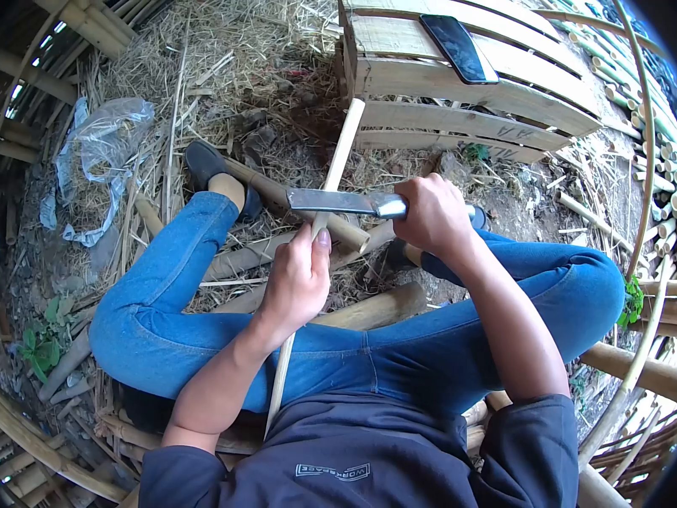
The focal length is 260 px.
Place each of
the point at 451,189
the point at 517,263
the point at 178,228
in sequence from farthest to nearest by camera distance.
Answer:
the point at 178,228, the point at 517,263, the point at 451,189

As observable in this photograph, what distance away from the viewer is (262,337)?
0.827 feet

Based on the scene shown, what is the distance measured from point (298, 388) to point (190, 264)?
11.07 inches

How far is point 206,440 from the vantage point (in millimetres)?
248

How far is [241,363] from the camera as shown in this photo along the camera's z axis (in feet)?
0.824

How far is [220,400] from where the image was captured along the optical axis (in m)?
0.258

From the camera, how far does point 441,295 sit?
2.030 feet

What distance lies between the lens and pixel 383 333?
1.346 ft

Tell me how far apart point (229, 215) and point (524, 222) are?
0.822 meters

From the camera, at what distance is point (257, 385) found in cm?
35.0

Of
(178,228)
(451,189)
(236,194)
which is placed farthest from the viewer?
(236,194)

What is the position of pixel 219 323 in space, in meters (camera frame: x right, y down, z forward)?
(-0.175, 0.102, 0.345)

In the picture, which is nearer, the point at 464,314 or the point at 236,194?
the point at 464,314

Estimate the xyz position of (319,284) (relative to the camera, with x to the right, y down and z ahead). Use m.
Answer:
(-0.020, 0.031, 0.269)

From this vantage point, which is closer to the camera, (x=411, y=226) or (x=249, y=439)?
(x=411, y=226)

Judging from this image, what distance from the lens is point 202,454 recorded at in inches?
8.35

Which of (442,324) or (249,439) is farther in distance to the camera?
(249,439)

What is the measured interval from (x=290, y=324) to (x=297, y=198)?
5.00 inches

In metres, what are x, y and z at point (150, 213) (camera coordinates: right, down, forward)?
(-0.507, -0.116, 0.566)

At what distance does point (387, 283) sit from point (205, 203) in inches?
17.62

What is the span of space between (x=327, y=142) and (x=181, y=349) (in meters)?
0.573

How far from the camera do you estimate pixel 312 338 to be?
0.399m

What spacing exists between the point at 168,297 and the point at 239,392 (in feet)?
0.666
